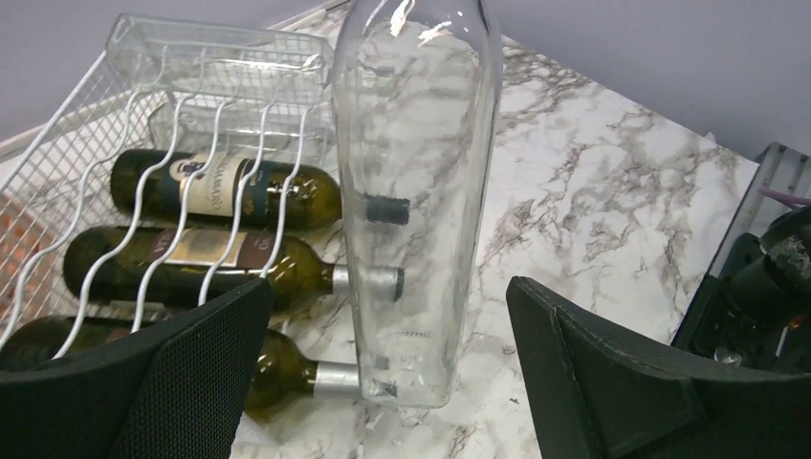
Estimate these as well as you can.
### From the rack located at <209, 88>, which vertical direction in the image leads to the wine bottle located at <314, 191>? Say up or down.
down

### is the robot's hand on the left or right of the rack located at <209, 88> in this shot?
right

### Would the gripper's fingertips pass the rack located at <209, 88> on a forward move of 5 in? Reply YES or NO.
NO

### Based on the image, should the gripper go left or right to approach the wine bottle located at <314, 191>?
left

